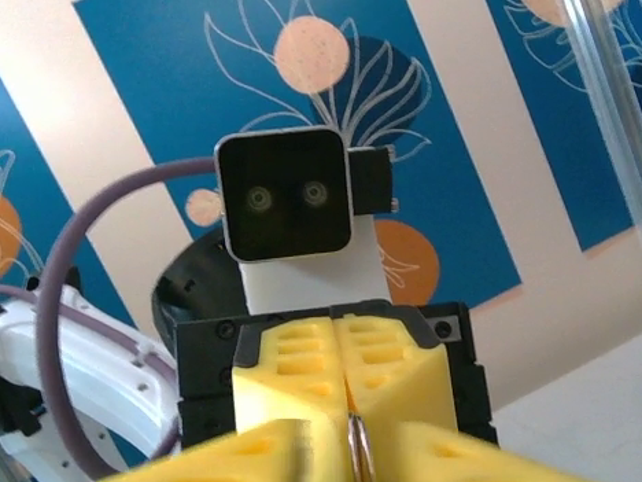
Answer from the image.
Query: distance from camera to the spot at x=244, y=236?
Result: 17.4 cm.
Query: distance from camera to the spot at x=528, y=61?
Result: 78.6 cm.
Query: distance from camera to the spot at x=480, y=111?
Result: 78.6 cm.
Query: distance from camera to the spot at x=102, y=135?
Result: 73.2 cm.
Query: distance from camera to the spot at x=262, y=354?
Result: 12.8 cm.
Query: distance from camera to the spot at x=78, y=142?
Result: 73.0 cm.
